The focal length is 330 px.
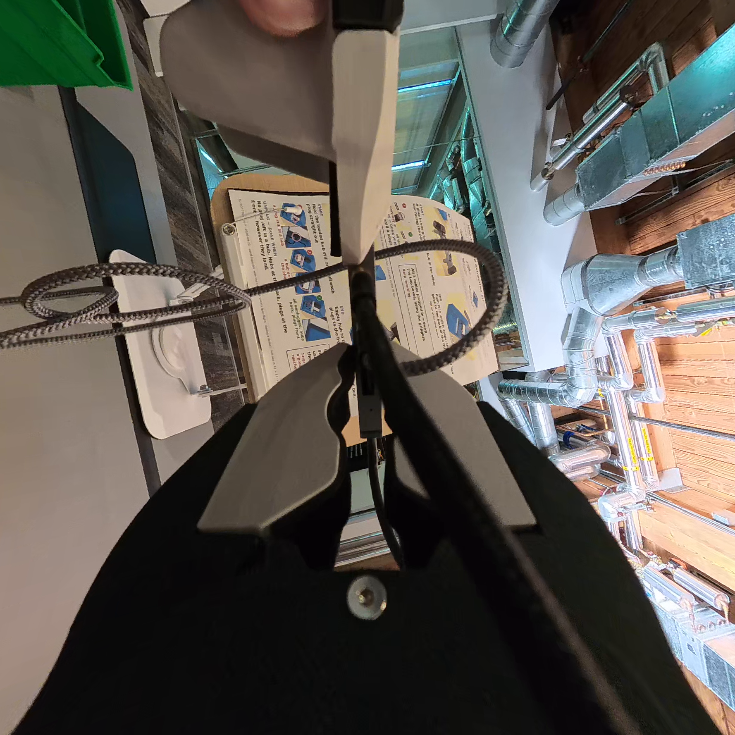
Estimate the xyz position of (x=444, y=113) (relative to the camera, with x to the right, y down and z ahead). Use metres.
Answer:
(0.978, -3.248, 4.228)

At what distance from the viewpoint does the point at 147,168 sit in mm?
504

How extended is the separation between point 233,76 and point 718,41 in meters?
2.362

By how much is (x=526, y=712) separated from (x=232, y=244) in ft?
1.301

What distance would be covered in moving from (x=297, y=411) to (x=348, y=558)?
5.064m

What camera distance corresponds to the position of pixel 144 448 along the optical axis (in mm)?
365

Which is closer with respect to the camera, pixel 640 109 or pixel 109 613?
pixel 109 613

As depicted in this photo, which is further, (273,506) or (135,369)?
(135,369)

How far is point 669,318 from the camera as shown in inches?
76.02

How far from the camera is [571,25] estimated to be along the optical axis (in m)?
2.743

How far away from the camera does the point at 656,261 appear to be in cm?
198.3

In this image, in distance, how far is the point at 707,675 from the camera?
1976mm

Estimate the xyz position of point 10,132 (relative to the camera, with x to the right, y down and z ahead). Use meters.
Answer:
(-0.300, -0.197, 0.283)

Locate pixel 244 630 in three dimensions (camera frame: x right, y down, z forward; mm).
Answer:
(-17, 37, 47)

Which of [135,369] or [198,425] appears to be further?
[198,425]

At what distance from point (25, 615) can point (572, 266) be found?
322.8cm

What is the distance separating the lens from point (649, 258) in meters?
2.054

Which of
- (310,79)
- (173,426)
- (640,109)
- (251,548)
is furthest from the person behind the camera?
(640,109)

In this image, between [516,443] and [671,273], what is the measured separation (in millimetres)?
2588

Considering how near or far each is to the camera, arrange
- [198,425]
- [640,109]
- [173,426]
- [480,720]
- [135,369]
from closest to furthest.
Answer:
[480,720] → [135,369] → [173,426] → [198,425] → [640,109]

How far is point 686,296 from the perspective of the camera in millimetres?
2427

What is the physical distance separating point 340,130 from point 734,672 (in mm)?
3147

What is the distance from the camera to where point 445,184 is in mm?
4371
